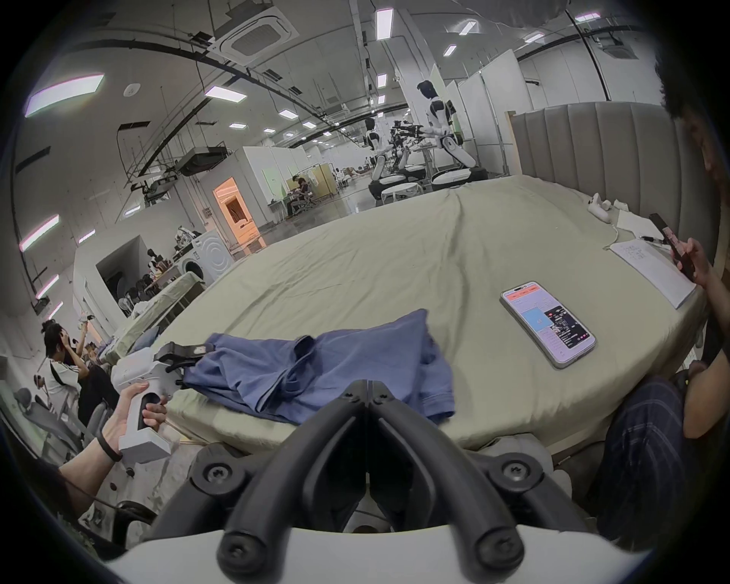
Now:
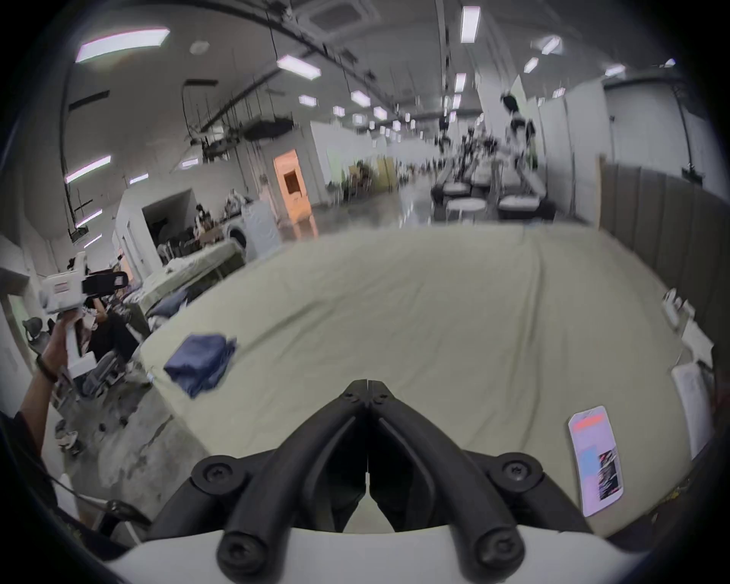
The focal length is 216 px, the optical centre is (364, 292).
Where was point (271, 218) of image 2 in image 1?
[222, 246]
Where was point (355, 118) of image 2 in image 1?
[286, 134]
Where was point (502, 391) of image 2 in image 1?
[432, 293]
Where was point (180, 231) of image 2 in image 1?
[137, 280]
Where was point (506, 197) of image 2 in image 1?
[439, 175]
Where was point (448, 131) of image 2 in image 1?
[376, 128]
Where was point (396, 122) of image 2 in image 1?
[326, 130]
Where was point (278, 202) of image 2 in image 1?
[226, 231]
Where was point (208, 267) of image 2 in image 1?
[171, 303]
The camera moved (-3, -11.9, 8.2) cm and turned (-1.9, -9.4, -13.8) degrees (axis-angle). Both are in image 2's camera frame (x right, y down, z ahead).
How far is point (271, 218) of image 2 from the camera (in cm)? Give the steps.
Match in image 1: (222, 246)
Lens distortion: too large to triangulate
Estimated depth: about 285.2 cm
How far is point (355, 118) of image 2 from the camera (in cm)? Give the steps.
Match in image 1: (286, 134)
Lens distortion: too large to triangulate
Estimated depth: about 649.0 cm
